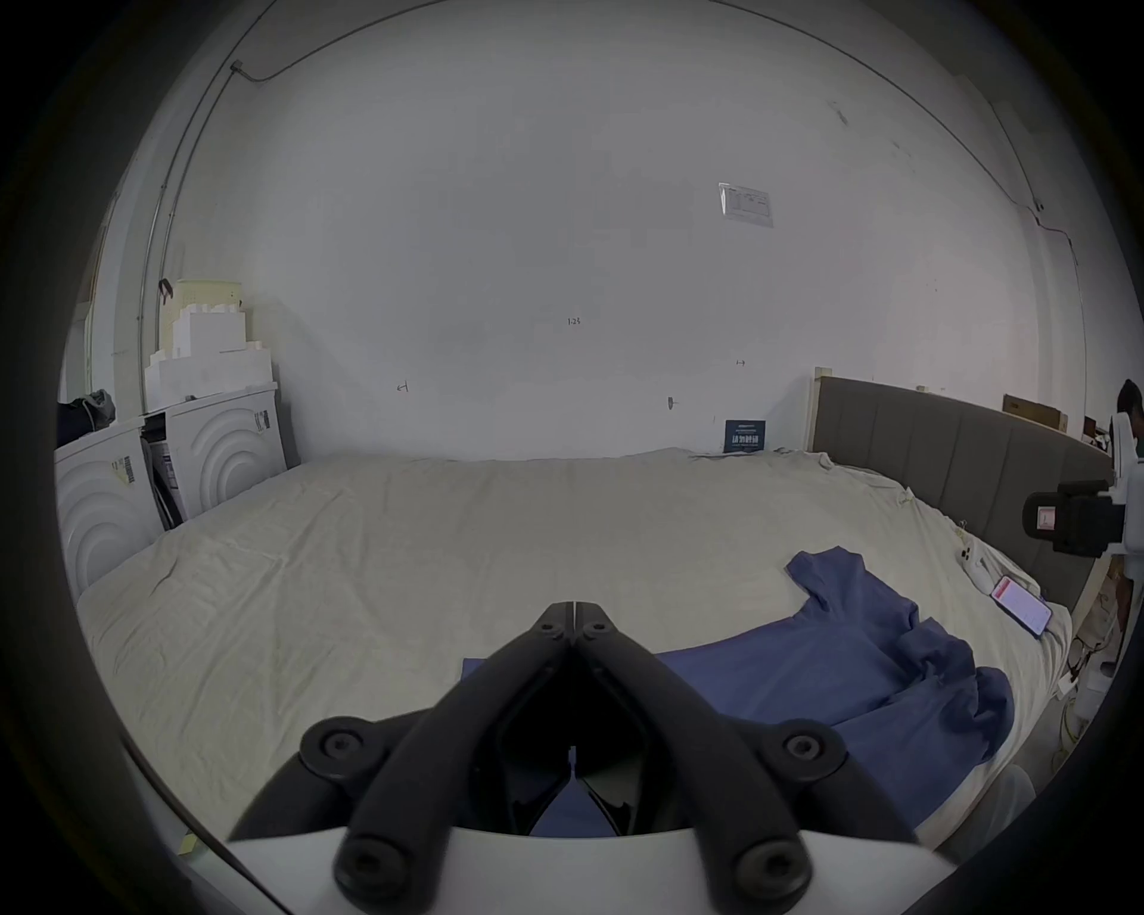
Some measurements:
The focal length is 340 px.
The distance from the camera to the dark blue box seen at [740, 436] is 1191 mm.
